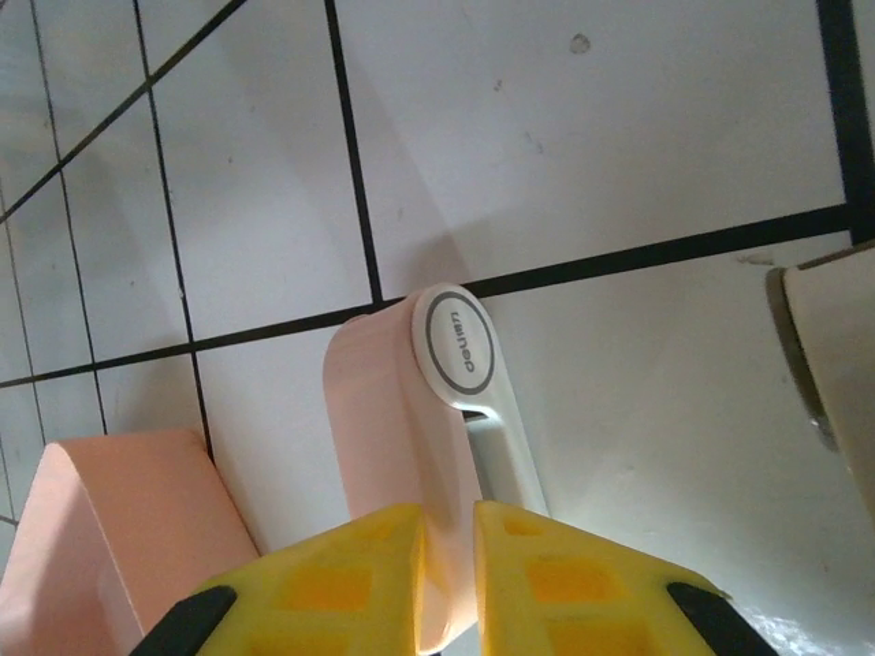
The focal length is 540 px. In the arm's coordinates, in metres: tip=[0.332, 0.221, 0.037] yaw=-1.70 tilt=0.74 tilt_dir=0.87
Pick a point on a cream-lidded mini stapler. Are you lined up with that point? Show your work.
Cream-lidded mini stapler: at (417, 365)
Going straight down, the gripper lands at: (457, 527)
Error right in the image ≈ -0.009 m
Error up in the image ≈ 0.028 m
Image right, in the arm's axes = (cos(yaw), sin(yaw)) = (cos(-1.70), sin(-1.70)) = (-0.129, -0.992)
Image up, in the arm's axes = (-sin(yaw), cos(yaw)) = (0.992, -0.129)
Move = error right × image right + error up × image up = -0.009 × (-0.129, -0.992) + 0.028 × (0.992, -0.129) = (0.029, 0.005) m
Target = tip + move = (0.332, 0.221) + (0.029, 0.005) = (0.361, 0.226) m
Length of the move = √(0.029² + 0.005²) = 0.029 m
Lined up (within 0.02 m)? 0.029 ≥ 0.02, so no
